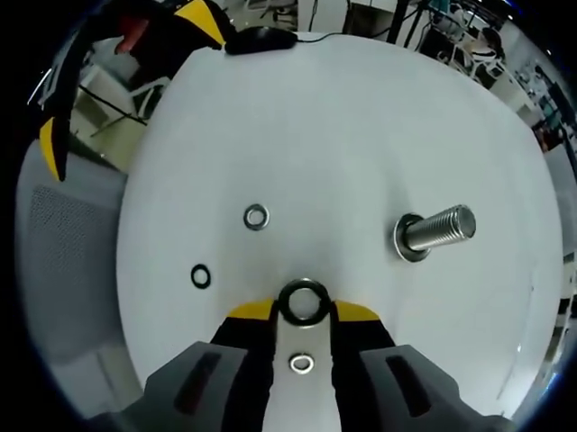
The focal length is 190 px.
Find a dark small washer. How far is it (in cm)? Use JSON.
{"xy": [200, 275], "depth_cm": 12.7}
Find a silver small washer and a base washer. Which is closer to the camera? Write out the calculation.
Silver small washer: at (256, 216), depth ≈ 13.6 cm
Base washer: at (401, 241), depth ≈ 11.5 cm
Depths: 11.5 < 13.6
Closer: base washer
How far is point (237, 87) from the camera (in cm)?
17.2
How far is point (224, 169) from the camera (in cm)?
14.6
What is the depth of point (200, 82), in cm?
18.1
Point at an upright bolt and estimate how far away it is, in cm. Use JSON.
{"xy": [435, 229], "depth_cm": 8.4}
